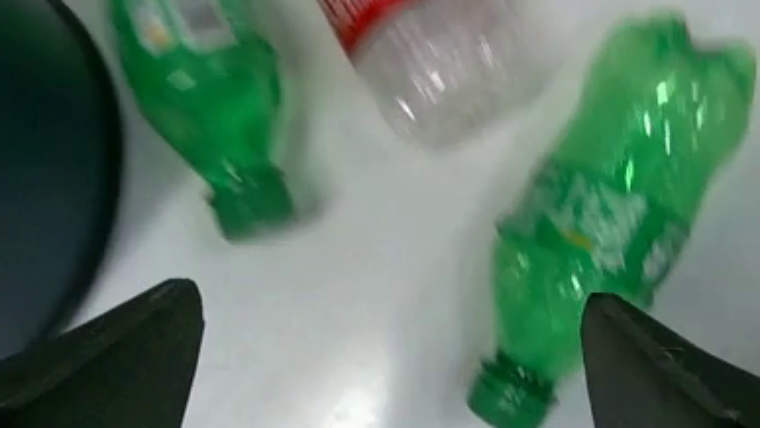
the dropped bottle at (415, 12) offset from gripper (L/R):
0.004 m right
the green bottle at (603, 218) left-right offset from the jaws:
0.067 m right
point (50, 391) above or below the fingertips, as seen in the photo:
below
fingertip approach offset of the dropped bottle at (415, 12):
0.150 m
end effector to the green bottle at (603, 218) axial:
0.082 m
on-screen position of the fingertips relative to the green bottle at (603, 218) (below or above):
below
